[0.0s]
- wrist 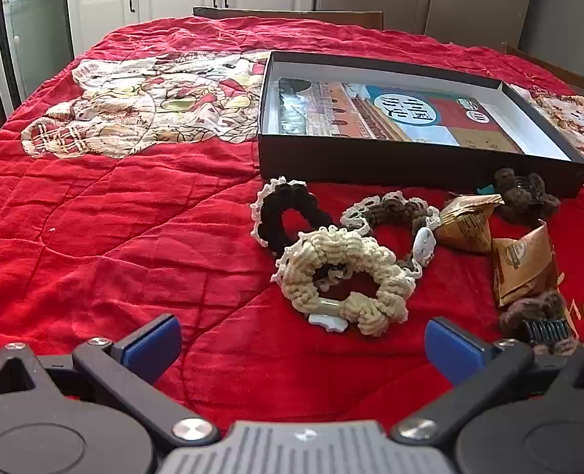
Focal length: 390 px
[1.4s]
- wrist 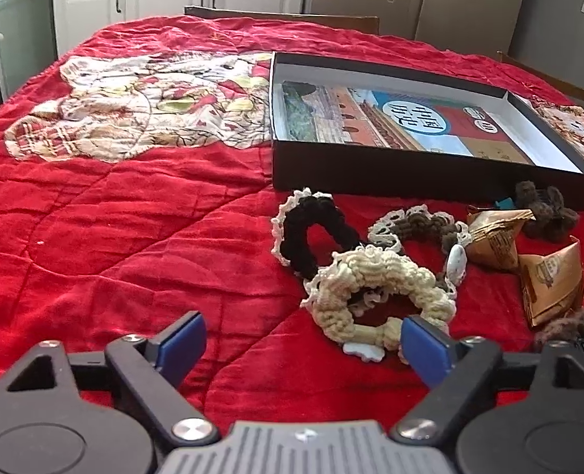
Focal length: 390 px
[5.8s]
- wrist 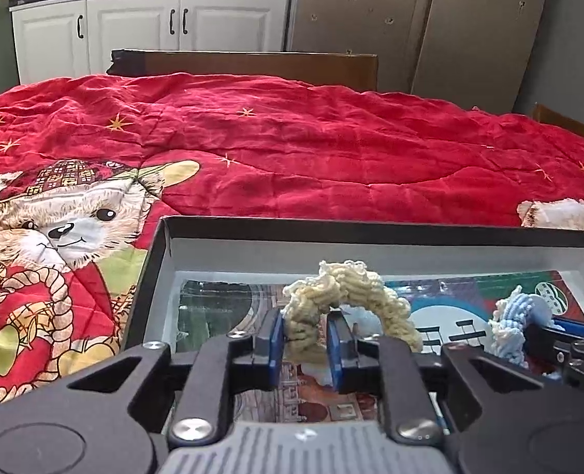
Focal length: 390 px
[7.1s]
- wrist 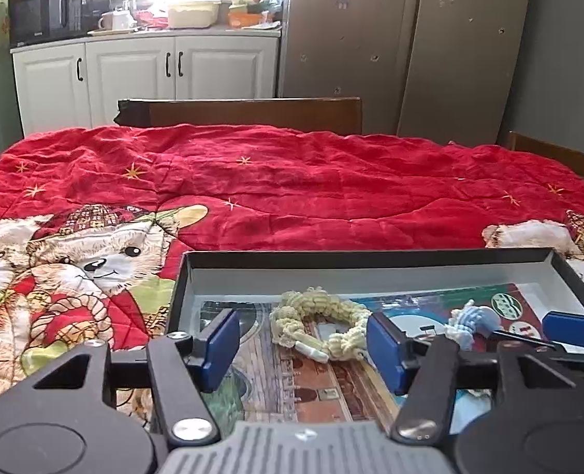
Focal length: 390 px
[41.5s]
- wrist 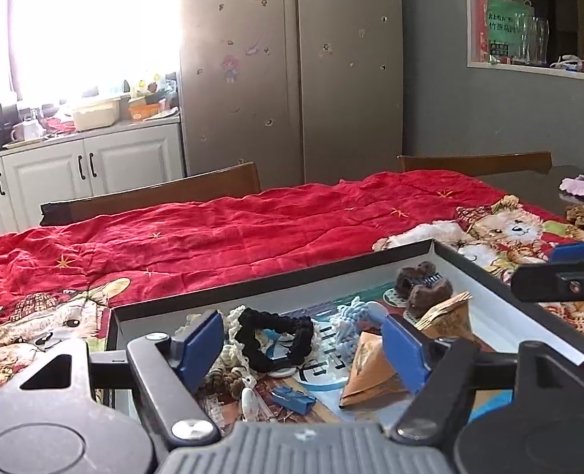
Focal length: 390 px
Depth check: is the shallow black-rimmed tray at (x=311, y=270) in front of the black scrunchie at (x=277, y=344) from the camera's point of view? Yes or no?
No

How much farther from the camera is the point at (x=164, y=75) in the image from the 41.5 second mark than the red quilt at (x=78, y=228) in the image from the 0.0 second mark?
1.502 meters

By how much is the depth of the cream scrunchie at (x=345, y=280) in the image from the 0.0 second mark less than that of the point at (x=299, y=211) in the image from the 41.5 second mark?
0.344 meters

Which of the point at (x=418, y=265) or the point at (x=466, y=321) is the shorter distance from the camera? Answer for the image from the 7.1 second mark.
The point at (x=466, y=321)

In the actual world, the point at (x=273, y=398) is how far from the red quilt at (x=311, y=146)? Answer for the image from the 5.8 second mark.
Around 0.245 meters

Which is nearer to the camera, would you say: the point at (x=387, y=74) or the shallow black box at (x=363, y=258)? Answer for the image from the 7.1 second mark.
The shallow black box at (x=363, y=258)

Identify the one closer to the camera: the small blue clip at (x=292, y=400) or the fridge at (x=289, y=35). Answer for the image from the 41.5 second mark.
The small blue clip

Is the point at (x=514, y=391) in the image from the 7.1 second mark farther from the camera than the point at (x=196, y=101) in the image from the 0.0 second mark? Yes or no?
No

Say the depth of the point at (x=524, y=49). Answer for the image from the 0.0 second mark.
Around 1.379 meters

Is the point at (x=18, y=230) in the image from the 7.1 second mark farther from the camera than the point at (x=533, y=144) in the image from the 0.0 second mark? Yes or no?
No

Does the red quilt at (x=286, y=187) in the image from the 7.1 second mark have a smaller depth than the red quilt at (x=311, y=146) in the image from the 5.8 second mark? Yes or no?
No

